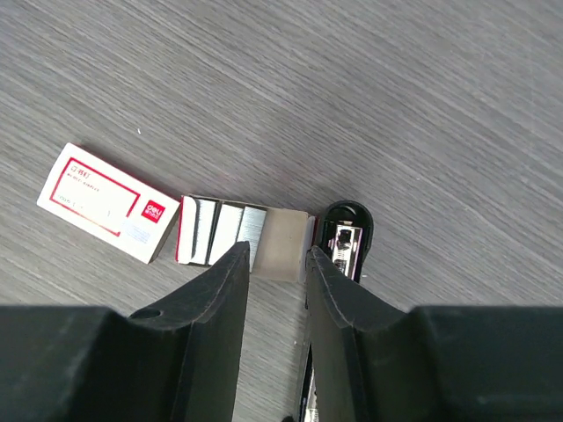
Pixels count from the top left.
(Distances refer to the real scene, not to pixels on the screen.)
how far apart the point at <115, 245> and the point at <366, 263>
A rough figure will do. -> Around 14 centimetres
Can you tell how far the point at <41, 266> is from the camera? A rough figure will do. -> Around 20 centimetres
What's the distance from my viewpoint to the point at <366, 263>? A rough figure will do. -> Around 20 centimetres
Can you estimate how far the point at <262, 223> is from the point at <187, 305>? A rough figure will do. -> Around 11 centimetres
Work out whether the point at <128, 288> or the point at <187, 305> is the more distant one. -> The point at <128, 288>
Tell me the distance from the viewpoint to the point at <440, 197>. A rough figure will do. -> Around 20 centimetres
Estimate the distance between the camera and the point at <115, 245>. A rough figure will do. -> Around 19 centimetres
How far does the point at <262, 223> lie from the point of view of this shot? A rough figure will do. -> Around 19 centimetres
